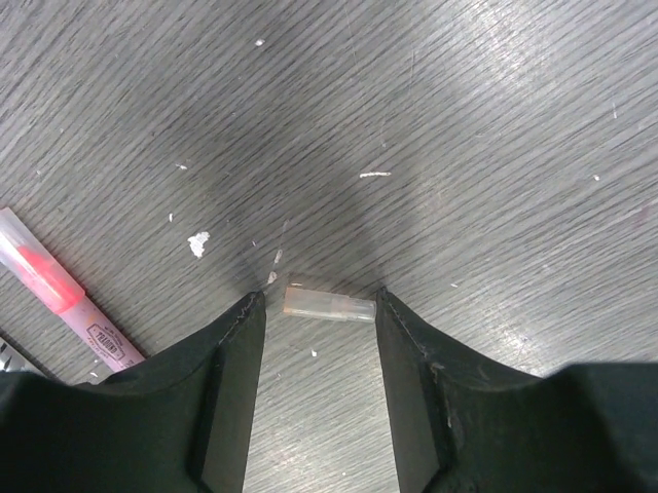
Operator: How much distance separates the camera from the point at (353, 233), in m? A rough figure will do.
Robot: 0.14 metres
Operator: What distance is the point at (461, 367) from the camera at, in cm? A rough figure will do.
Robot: 8 centimetres
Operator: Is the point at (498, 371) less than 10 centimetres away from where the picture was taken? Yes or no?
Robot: yes
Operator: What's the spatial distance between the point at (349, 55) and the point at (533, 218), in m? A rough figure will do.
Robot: 0.08 metres
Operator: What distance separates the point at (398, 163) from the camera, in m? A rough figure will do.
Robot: 0.13 metres
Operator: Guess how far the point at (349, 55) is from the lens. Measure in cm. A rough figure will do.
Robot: 11 centimetres
